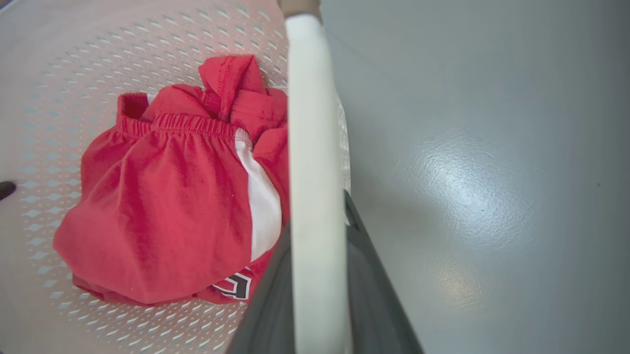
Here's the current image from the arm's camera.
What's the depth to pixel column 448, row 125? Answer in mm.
around 188 mm

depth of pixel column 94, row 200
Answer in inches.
around 6.4 in

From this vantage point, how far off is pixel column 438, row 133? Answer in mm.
around 189 mm

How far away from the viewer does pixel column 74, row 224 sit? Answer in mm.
around 162 mm

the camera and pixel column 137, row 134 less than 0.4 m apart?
yes

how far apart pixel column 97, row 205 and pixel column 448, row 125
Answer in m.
around 0.264 m

